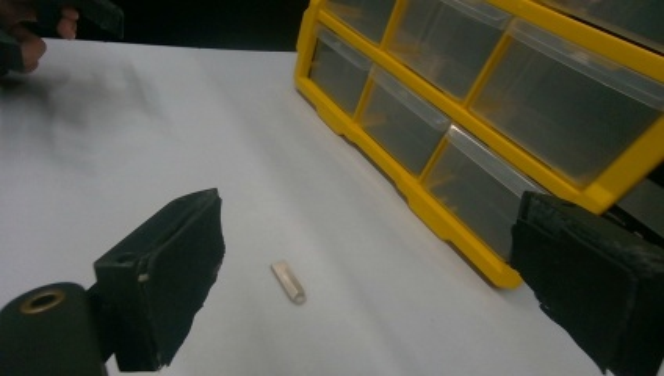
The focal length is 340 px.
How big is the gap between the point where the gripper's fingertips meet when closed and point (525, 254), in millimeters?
49

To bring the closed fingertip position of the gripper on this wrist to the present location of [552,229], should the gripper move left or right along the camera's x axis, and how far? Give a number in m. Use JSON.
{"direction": "right", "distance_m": 0.042}

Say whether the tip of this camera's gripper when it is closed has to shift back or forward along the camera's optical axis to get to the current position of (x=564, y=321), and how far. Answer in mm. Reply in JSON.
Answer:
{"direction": "back", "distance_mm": 38}

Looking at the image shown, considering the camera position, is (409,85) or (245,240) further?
(409,85)

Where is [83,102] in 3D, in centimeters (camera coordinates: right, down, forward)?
(-25.7, -9.0, 35.2)

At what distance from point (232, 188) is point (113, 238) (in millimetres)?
106

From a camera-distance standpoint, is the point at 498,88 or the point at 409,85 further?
the point at 409,85

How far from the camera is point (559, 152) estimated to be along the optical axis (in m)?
0.261

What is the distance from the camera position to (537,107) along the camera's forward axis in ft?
0.875

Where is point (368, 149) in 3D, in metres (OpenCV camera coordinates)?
(0.046, -0.047, 0.413)

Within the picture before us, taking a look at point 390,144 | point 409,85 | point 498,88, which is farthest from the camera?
point 390,144

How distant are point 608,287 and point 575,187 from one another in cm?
23.5

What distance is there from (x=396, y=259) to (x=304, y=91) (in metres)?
0.281

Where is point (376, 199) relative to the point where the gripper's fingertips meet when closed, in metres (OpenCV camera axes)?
(0.041, 0.004, 0.259)

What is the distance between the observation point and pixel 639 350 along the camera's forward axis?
0.061 meters

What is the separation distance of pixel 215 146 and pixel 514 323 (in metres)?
0.335

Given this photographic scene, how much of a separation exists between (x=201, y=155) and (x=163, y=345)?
0.992 ft

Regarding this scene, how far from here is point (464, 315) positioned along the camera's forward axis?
28.9cm

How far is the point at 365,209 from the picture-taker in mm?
354

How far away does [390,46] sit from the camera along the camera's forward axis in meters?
0.368

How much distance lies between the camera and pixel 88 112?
34.3cm

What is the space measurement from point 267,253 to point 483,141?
0.696ft

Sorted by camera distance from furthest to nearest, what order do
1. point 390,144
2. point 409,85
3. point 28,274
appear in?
point 390,144, point 409,85, point 28,274

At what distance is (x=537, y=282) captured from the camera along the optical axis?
3.28 inches

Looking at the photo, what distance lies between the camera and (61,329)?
0.052 meters

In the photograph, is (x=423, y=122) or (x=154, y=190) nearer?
(x=154, y=190)

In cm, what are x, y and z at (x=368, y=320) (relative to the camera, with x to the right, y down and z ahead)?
(2.9, 10.1, 26.0)
